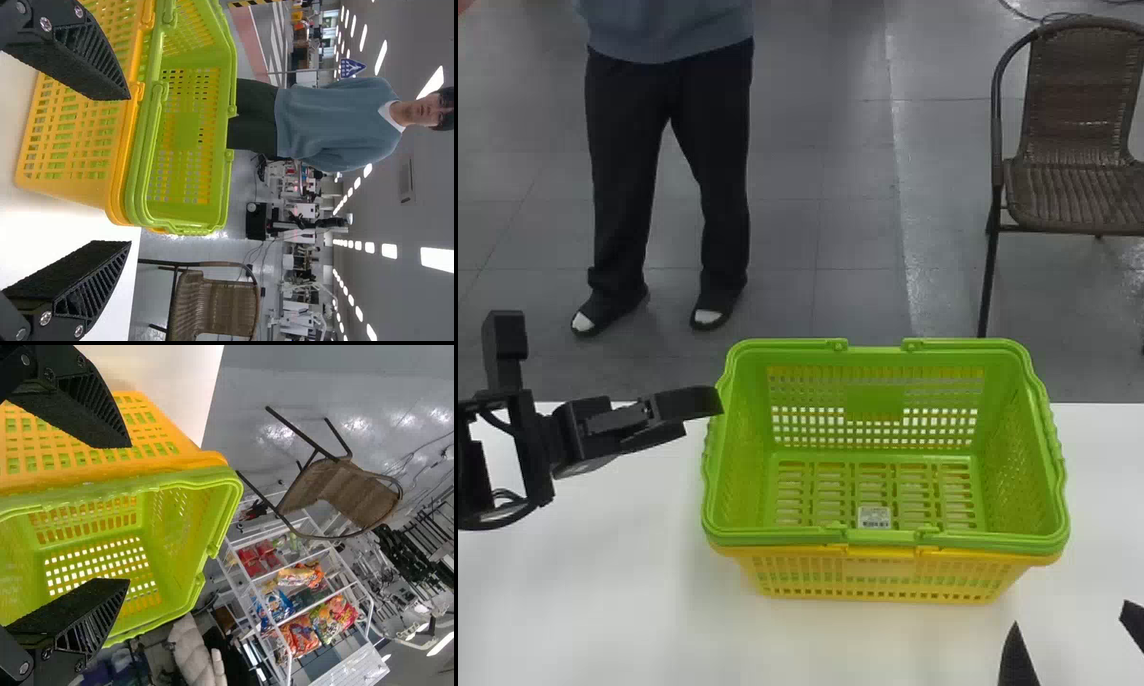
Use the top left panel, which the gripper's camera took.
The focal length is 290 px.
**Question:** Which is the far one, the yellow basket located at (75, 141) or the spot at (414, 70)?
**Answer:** The spot at (414, 70)

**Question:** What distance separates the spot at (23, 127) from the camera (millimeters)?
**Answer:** 370 mm

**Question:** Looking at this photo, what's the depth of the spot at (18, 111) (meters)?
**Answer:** 0.364 m

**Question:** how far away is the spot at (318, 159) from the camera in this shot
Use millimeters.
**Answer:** 1585 mm

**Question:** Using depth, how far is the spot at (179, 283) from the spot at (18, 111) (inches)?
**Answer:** 50.9 in

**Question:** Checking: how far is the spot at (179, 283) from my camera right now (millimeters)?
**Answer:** 1479 mm

